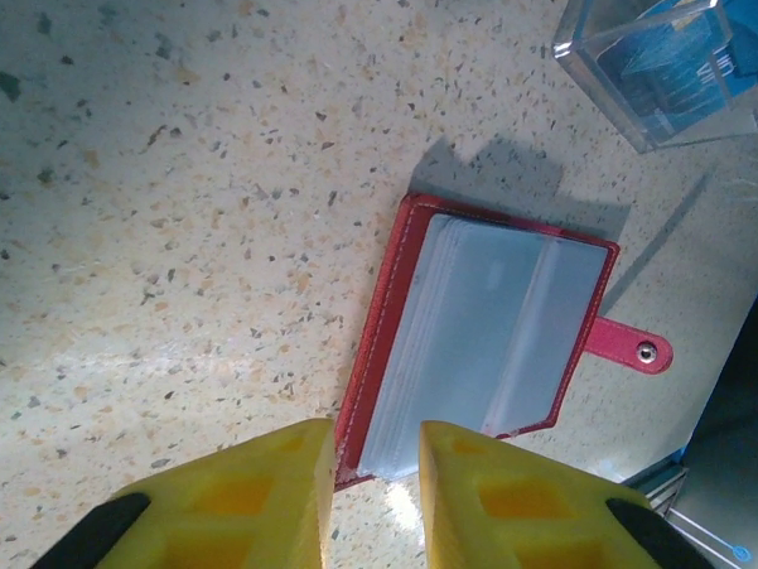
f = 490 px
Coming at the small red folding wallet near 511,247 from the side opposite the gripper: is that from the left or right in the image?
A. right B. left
A.
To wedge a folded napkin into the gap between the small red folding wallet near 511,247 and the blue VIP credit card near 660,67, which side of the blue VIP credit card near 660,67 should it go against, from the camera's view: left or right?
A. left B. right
A.
